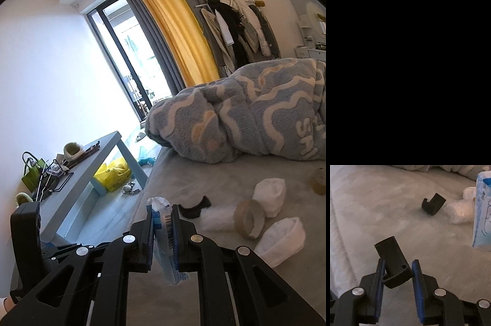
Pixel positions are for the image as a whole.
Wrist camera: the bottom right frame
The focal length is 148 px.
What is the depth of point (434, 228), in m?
0.195
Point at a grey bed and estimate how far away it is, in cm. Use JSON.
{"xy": [375, 201], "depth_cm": 21.4}
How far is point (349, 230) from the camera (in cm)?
18.5
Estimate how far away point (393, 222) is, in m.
0.192
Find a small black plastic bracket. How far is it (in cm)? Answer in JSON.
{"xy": [390, 254], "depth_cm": 12.0}
